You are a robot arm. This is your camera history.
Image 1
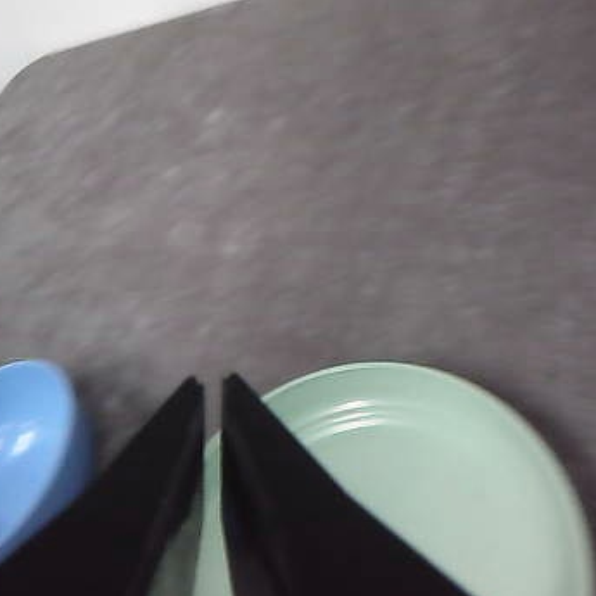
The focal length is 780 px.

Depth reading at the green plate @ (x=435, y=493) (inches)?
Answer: 14.0 inches
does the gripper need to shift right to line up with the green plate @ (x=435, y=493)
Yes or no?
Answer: yes
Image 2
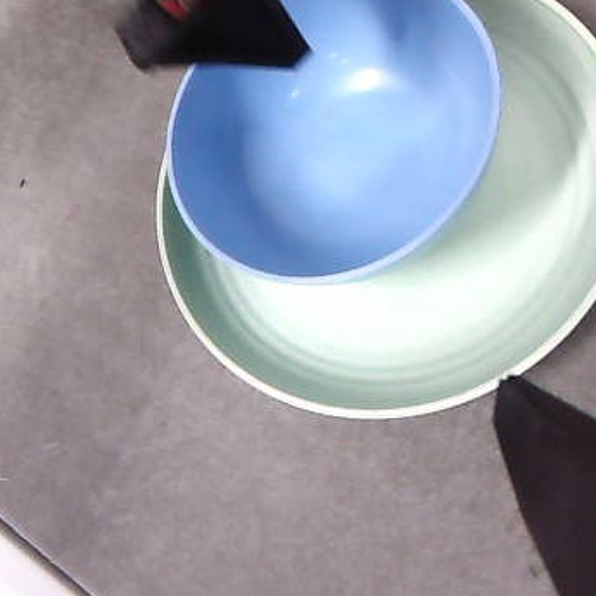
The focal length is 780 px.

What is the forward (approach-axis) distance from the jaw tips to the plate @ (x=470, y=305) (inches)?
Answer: 6.8 inches
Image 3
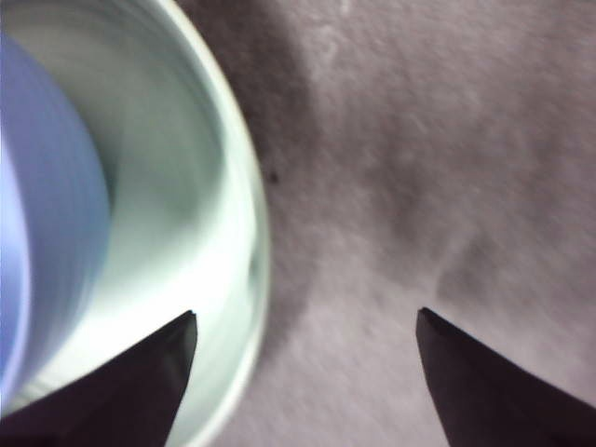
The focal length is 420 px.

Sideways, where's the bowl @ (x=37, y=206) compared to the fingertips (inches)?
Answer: 2.6 inches left
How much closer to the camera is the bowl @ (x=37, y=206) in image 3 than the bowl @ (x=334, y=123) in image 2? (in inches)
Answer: 10.1 inches
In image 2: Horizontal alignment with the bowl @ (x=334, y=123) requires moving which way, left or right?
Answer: right
